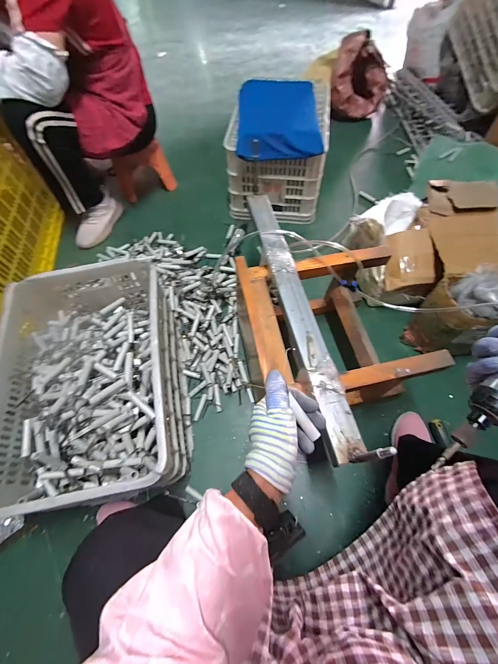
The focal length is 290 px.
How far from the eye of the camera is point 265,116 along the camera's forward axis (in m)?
1.014

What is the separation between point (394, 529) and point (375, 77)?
1.920m

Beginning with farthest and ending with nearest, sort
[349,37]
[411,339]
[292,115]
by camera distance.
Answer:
[349,37] > [292,115] > [411,339]

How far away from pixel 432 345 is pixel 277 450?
2.391ft

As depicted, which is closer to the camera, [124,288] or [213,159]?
[124,288]

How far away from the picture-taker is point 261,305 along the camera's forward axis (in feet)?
2.213

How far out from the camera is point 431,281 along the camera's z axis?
835 mm

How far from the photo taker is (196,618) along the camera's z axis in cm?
24.7

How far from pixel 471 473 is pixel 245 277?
1.774 feet

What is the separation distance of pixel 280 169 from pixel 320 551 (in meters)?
1.147

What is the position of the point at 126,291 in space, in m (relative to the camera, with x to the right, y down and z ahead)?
(-0.352, -0.117, 0.826)

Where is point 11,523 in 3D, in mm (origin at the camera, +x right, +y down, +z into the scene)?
(-599, 483, 728)

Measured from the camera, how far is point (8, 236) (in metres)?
0.950

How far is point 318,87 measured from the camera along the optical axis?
1115 mm

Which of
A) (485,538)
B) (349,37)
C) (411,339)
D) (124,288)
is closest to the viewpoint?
(485,538)

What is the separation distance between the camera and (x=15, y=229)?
98.5 centimetres

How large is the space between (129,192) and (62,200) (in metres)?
0.278

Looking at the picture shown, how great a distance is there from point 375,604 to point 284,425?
354 mm

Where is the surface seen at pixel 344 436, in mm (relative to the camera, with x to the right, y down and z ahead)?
(168, 182, 505)

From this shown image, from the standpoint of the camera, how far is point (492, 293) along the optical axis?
691 mm

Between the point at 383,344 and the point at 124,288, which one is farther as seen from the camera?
the point at 383,344

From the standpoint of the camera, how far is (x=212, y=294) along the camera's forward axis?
3.228ft

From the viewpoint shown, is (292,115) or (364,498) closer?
(364,498)
